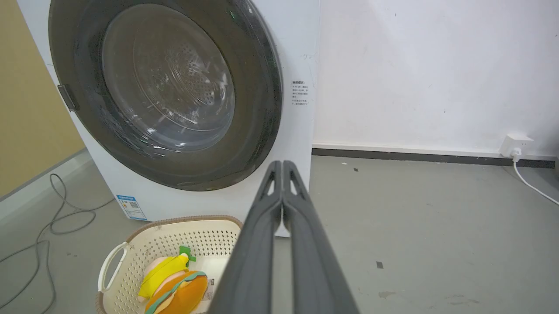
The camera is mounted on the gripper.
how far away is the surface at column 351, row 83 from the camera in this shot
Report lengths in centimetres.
86.7 cm.
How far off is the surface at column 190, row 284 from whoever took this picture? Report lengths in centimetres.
49.0 cm.
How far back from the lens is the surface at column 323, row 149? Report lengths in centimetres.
104.6 cm.
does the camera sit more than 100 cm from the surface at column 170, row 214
No.
